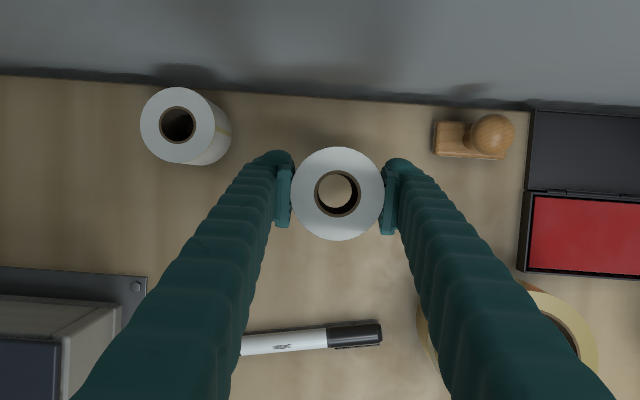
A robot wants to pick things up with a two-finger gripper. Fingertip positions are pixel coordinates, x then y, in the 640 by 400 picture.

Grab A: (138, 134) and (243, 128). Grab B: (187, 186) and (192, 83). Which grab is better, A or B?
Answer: A

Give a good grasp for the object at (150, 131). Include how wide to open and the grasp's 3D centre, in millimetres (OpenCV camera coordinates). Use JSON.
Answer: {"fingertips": [[137, 136], [243, 126]], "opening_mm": 89, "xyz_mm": [-108, -57, 367]}

